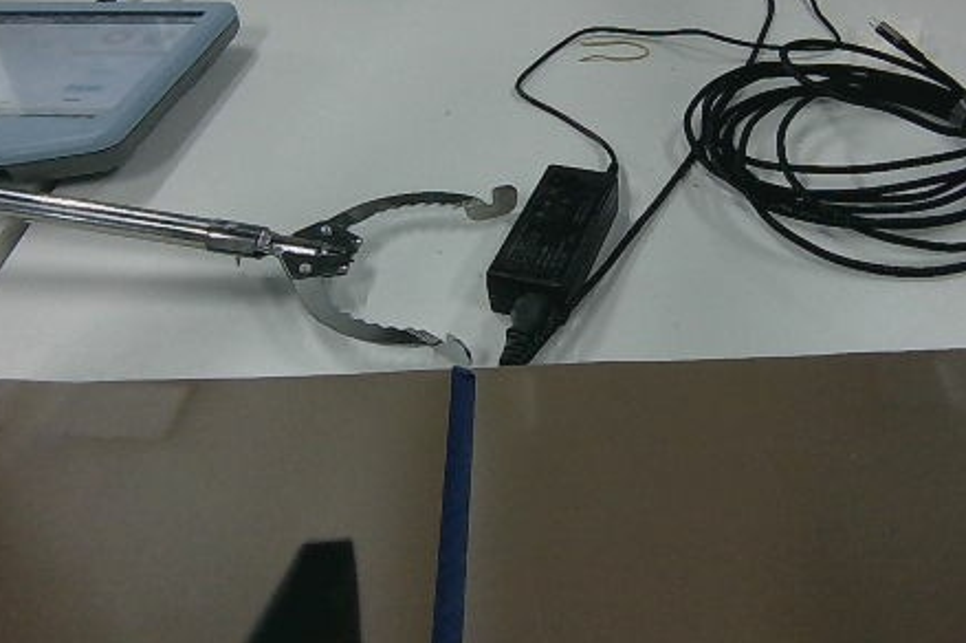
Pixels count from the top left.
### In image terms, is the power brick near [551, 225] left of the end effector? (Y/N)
Y.

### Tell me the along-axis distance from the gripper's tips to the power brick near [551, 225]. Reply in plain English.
About 16.5 inches along the axis.

